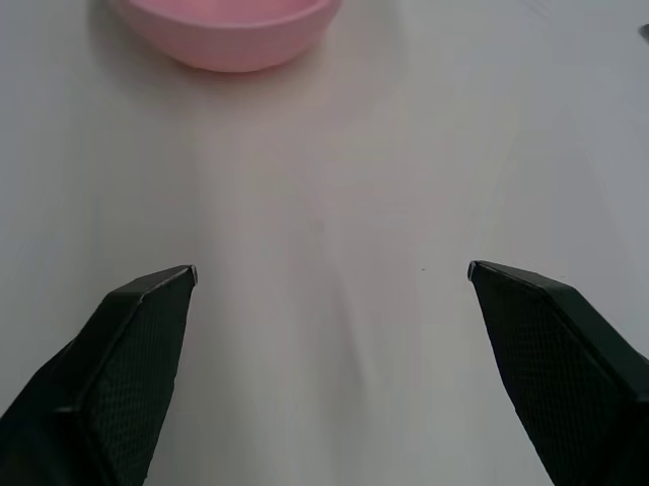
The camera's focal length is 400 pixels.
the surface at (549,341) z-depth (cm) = 7
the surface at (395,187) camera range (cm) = 21
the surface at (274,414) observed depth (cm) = 17
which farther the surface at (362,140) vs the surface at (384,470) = surface at (362,140)
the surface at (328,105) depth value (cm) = 23
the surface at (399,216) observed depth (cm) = 21
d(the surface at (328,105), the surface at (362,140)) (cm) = 3
